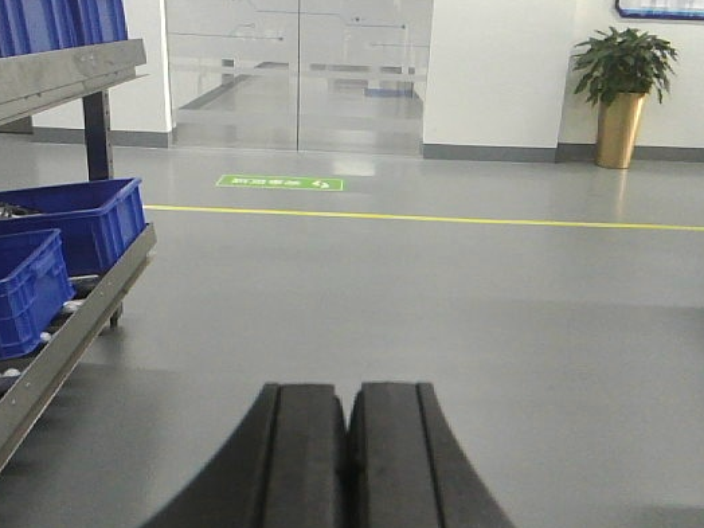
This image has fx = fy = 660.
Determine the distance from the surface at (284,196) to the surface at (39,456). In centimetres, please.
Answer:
Approx. 227.6 centimetres
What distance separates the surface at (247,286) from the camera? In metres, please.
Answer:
Approx. 2.468 metres
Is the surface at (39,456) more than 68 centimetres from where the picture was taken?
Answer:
Yes
